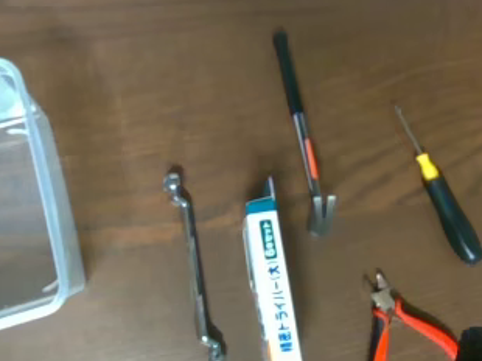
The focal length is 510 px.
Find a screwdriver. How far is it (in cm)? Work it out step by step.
Pixel: (457, 226)
Endpoints: (396, 106), (474, 263)
Span in the image = √((474 − 396)² + (263 − 106)²) = 175 px
Actual span ≈ 14.9 cm
Distance = focal length × actual span / span in the image = 510 × 14.9 / 175 = 43.4 cm
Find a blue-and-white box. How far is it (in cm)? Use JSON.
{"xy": [263, 240], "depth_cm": 35.7}
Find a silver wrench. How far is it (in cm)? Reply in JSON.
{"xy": [174, 181], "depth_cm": 43.5}
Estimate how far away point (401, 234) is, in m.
0.434
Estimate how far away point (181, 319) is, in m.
0.423
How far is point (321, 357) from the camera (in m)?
0.418
